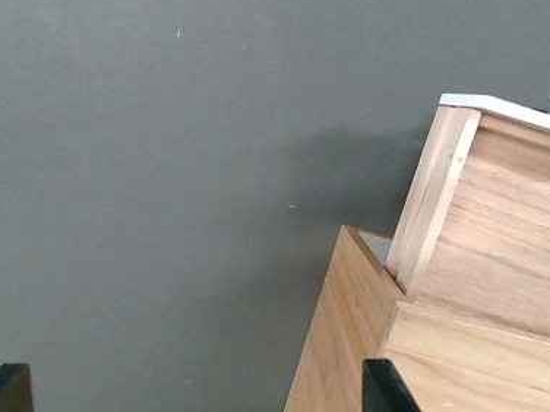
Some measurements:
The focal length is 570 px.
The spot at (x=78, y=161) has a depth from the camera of 56 cm.
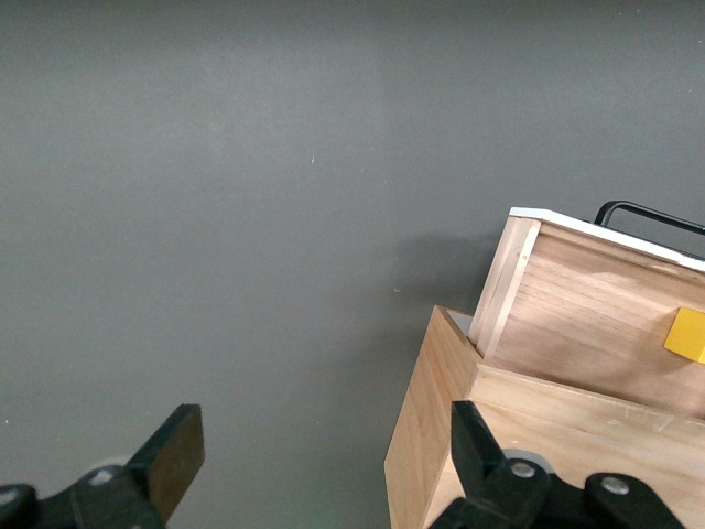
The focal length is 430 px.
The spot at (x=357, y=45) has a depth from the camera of 52 cm.
